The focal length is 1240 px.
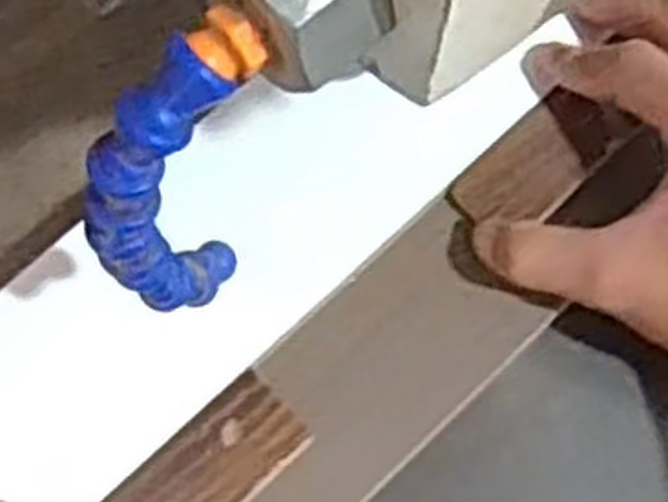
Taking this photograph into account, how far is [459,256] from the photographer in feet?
1.478

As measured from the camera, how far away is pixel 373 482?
425mm

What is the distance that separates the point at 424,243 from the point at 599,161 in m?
0.071

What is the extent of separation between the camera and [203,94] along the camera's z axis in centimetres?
24.1

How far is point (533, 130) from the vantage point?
0.461 m

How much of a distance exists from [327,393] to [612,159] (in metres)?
0.135

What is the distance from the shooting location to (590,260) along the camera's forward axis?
422mm

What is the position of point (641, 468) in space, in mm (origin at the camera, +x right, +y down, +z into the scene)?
(111, 79, 449)

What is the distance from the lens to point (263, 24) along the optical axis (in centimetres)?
23.9

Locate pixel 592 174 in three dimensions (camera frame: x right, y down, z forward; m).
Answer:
(0.094, -0.027, 0.458)

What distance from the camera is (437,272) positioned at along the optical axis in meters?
0.449

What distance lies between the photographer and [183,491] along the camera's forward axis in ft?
1.332

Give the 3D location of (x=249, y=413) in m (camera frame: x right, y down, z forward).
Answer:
(-0.029, 0.055, 0.416)

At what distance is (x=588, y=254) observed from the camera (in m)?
0.422
